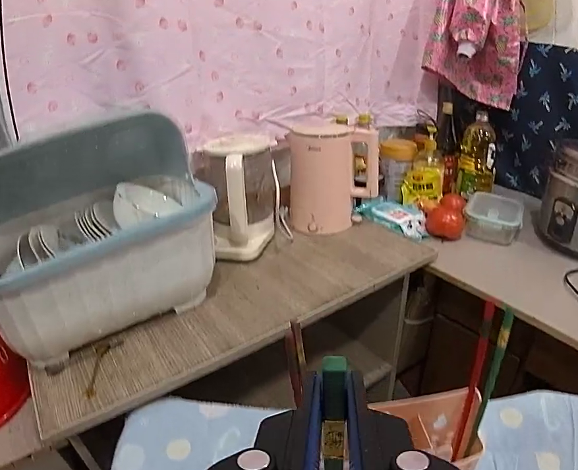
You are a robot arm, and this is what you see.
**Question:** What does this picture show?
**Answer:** A kitchen corner with a dish rack, a pink kettle, bottles and other items on wood-look counters, seen above a dark gripper and a pink container holding long sticks.

**Question:** Is it the pink holder at pixel (439, 416) or the point at (566, 265) that's farther from the camera? Tell me briefly.
**Answer:** Farther: the point at (566, 265)

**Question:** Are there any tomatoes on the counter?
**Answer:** Yes, there are.

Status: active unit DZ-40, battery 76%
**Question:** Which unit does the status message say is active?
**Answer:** DZ-40

**Question:** Find the distance between the point at (157, 335) and the camera. No need to be exact. Tell me briefly.
**Answer:** Roughly 61 centimetres from the viewpoint.

**Question:** Need depth of the point at (192, 157) from the camera. No need to be exact. Tell me briefly.
**Answer:** I'd say 82 centimetres.

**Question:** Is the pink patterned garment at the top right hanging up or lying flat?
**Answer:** Hanging up

